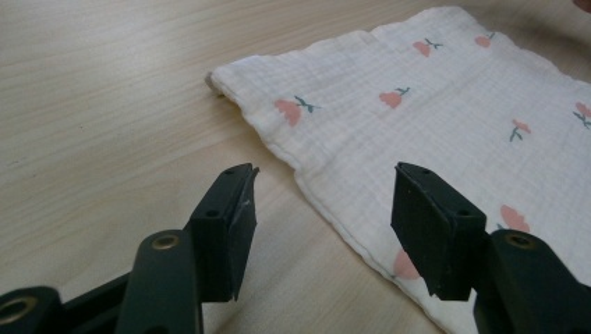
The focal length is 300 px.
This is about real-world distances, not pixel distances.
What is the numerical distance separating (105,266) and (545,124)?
0.290 m

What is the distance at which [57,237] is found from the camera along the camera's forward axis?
0.117m

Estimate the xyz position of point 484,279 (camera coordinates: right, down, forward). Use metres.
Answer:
(0.042, 0.025, 0.067)

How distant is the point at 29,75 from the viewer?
157 mm

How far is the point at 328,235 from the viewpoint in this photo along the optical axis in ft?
0.460

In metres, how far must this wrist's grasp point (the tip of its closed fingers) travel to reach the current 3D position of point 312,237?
0.035

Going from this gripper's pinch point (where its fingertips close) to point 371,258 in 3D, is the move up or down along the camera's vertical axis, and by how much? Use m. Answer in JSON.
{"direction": "down", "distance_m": 0.034}

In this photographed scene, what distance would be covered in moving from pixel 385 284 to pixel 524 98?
207mm

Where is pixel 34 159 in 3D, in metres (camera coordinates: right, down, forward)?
(-0.116, -0.004, 0.133)

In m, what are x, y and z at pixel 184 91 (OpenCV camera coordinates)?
(-0.064, -0.044, 0.173)

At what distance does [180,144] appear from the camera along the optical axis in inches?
5.98

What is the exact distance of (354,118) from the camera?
0.613 feet

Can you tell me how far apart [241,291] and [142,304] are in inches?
2.90

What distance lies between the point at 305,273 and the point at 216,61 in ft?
0.459

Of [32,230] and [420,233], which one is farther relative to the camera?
[32,230]

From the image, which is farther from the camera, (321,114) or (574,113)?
(574,113)

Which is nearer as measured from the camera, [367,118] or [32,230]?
[32,230]

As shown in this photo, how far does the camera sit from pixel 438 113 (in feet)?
0.678

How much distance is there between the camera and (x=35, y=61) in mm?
163

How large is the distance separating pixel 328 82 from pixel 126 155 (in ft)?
0.418

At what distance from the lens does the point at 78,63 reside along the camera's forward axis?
6.63 inches

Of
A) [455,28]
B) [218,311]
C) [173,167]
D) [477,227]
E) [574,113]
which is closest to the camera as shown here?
[477,227]

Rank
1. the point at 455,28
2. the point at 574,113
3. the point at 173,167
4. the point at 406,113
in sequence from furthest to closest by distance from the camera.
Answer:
the point at 455,28, the point at 574,113, the point at 406,113, the point at 173,167

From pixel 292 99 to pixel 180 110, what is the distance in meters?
0.063

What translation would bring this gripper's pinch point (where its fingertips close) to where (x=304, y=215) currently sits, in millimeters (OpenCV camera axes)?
(-5, 15, 30)

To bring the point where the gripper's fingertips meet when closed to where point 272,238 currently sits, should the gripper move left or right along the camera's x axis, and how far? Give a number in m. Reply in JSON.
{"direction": "left", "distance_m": 0.020}

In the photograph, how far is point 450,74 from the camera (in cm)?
23.8
